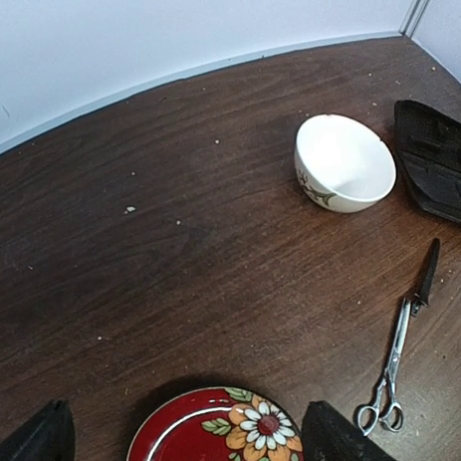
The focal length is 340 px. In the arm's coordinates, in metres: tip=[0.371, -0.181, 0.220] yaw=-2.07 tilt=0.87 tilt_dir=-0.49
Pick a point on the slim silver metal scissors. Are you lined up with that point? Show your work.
Slim silver metal scissors: at (389, 413)
Going straight down, the gripper lands at: (189, 408)
Error right in the picture ≈ 0.205 m
Error up in the picture ≈ -0.024 m
Picture right, in the arm's axes = (cos(yaw), sin(yaw)) = (cos(-2.07), sin(-2.07)) = (-0.479, -0.878)
Picture up, in the arm's axes = (-sin(yaw), cos(yaw)) = (0.878, -0.479)
Move = error right · picture right + error up · picture up = 0.205 · (-0.479, -0.878) + (-0.024) · (0.878, -0.479) = (-0.119, -0.168) m
Target = tip + move = (0.371, -0.181) + (-0.119, -0.168) = (0.252, -0.349) m
Length of the move = √((-0.119)² + (-0.168)²) = 0.206 m
Lined up (within 0.02 m)? 0.206 ≥ 0.02, so no
